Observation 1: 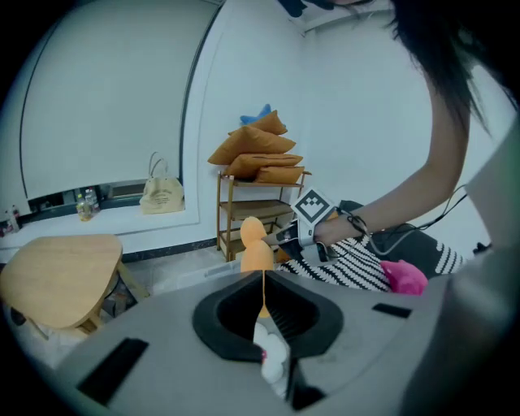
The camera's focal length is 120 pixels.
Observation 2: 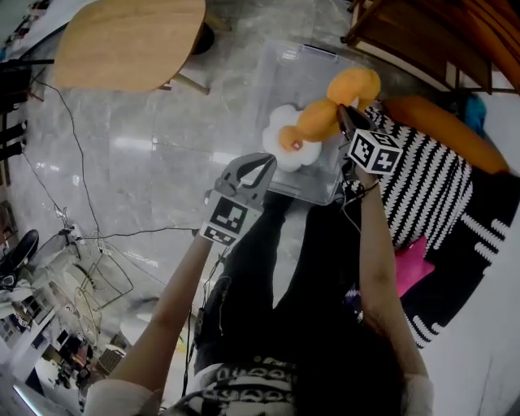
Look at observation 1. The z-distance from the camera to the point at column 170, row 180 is 29.3 inches.
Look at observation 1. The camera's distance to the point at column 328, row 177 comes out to 39.5 inches.
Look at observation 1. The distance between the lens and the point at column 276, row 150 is 30.0 inches.
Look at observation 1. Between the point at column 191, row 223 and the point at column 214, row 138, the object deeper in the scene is the point at column 191, row 223.
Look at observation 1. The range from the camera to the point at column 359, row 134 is 28.7 inches.
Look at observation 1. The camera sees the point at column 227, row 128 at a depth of 31.6 inches.
